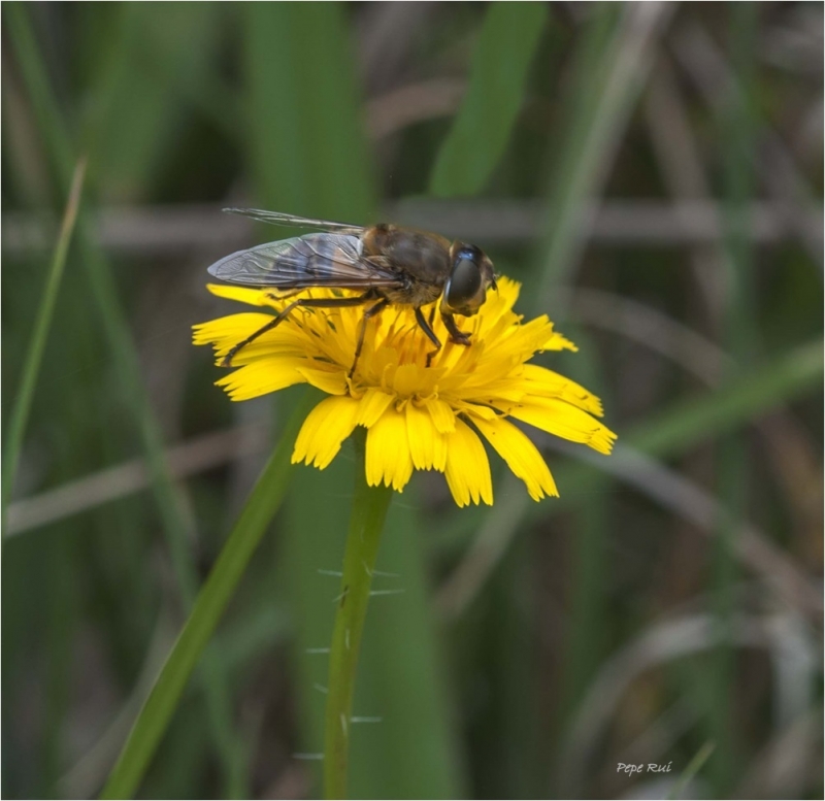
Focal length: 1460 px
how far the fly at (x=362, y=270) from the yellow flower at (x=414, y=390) 0.4 in
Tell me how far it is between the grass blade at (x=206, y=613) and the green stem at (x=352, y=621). 0.3 in
